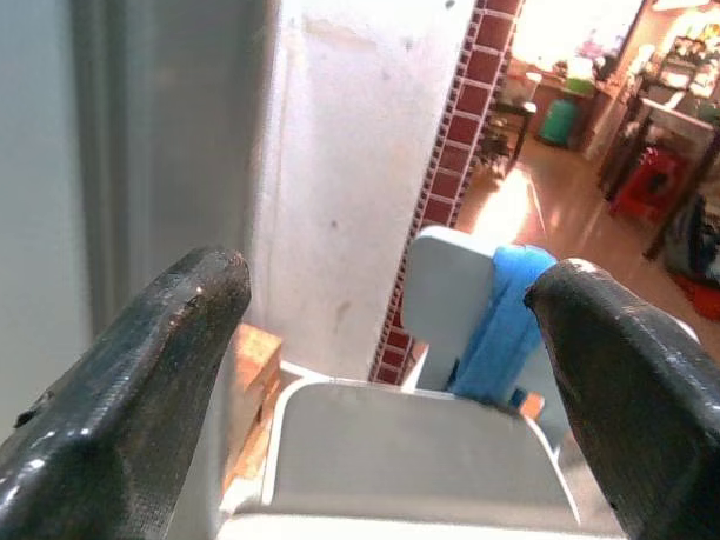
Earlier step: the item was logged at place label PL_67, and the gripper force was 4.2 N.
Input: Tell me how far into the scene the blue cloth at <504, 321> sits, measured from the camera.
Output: ~61.7 cm
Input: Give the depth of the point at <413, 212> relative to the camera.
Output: ~92.2 cm
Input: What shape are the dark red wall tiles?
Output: They are roughly rectangular.
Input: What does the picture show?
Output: Two dark gripper fingers frame a grey panel with a pale rim and a blue cloth-like item, with a white wall, red tiles and a cluttered, sunlit room beyond.
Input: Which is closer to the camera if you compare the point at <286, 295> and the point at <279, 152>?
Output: the point at <279, 152>
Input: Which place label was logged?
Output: The place label logged was PL_67.
